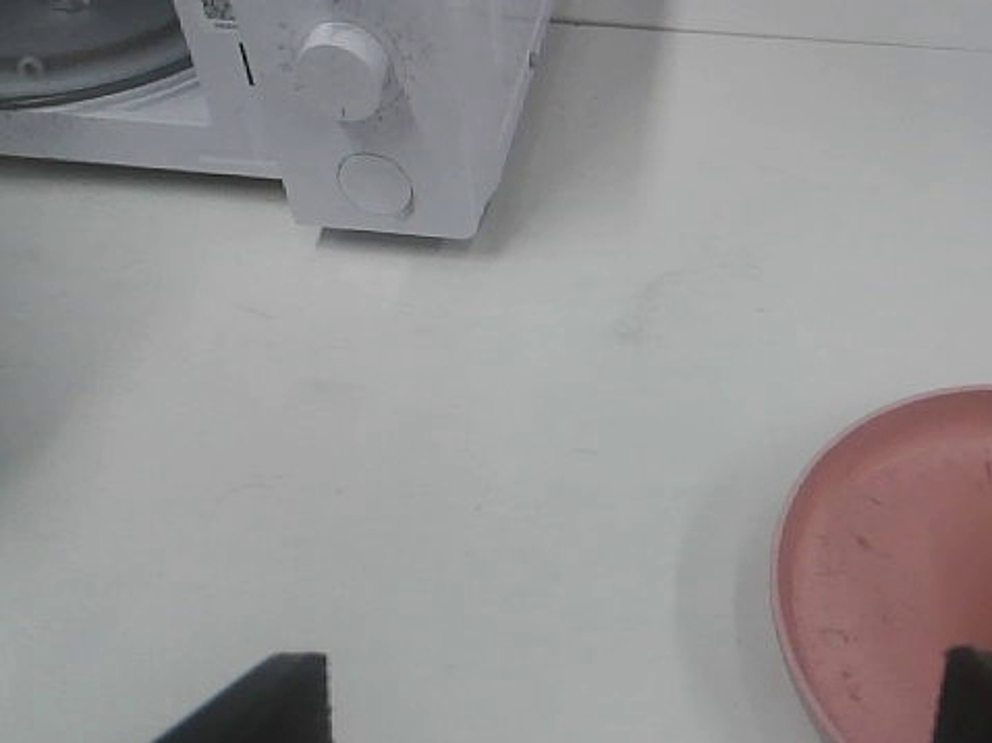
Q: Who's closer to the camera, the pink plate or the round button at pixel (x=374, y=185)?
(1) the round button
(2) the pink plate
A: (2) the pink plate
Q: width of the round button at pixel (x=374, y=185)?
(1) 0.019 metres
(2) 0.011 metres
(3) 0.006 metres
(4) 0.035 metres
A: (4) 0.035 metres
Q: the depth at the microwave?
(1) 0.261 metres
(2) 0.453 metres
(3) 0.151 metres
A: (2) 0.453 metres
